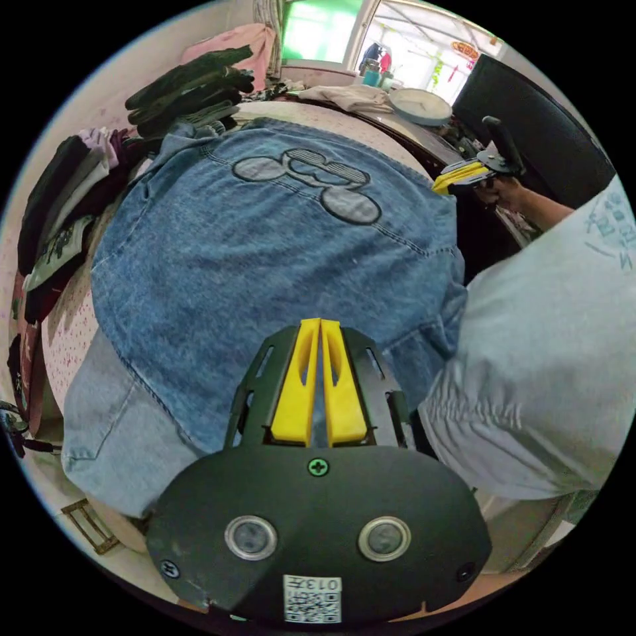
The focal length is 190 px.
Prompt: Could you estimate how far the surface at (377, 397) is from the camera?
Response: 2.8 inches

Prompt: Tell me the distance from the camera to the surface at (468, 417).
Response: 6.7 inches

Prompt: Tell me the distance from the viewpoint to the surface at (205, 210).
Response: 9.0 inches

Prompt: Guess how far the surface at (336, 477) is from the lens.
Response: 1.7 inches

Prompt: At what distance from the camera does the surface at (245, 217) appear?
Response: 9.3 inches

Prompt: Report the depth value at the surface at (247, 240).
Response: 9.0 inches

Prompt: Camera-to-surface at (419, 289) range?
Response: 9.4 inches

